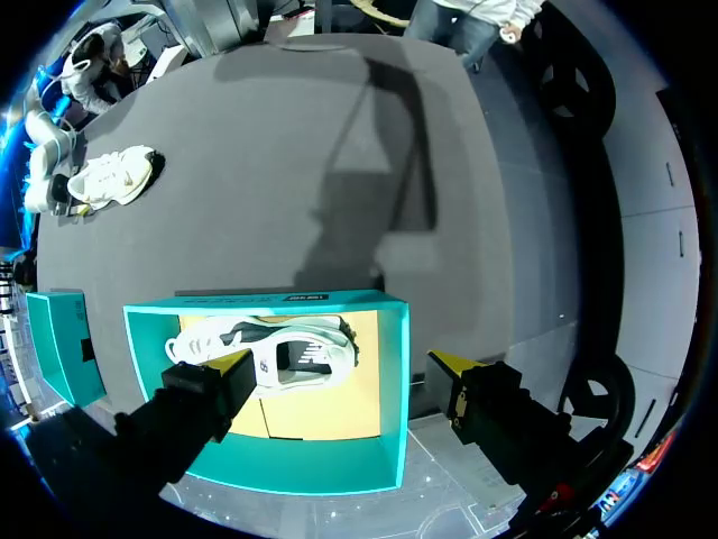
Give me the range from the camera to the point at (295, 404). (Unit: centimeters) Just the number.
35.6
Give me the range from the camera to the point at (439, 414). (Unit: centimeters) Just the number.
37.7
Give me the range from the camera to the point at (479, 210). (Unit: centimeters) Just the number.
38.9
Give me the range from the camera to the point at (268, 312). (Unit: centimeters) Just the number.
22.5
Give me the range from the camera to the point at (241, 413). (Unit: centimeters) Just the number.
34.8
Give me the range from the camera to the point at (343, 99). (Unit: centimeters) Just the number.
37.3
